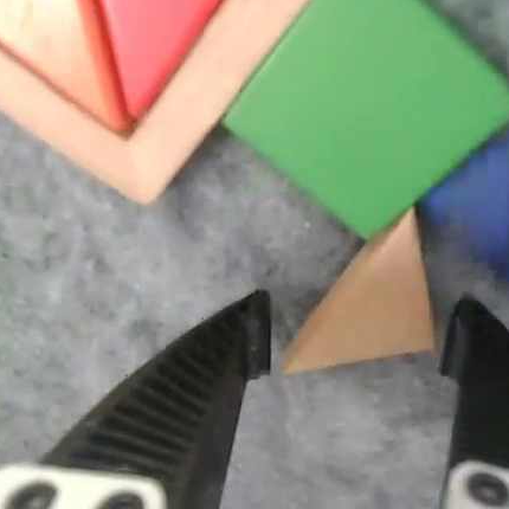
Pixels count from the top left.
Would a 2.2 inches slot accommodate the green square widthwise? yes
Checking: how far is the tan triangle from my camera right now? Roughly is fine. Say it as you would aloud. four inches
